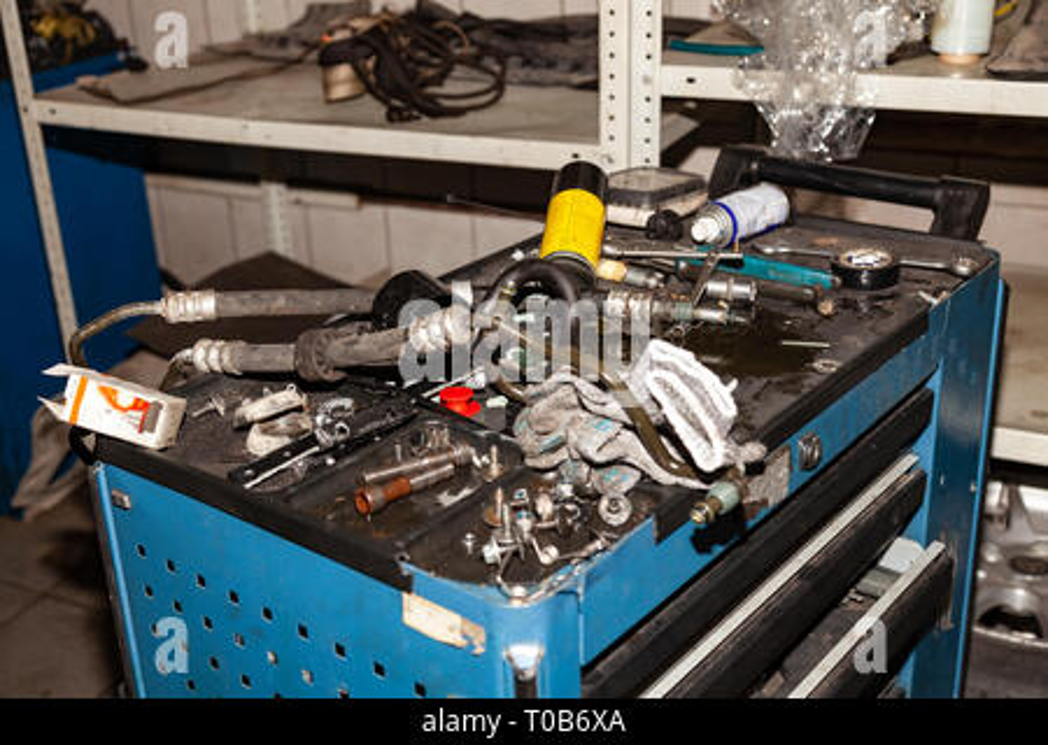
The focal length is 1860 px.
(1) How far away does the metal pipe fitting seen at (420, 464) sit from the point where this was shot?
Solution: 167 cm
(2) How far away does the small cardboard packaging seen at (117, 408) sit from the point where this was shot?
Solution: 170 cm
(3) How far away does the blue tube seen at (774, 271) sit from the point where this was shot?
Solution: 202 cm
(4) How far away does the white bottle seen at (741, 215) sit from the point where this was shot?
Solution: 209 cm
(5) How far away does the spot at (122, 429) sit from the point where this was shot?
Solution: 170 cm
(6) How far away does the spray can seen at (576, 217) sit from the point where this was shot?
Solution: 196 cm
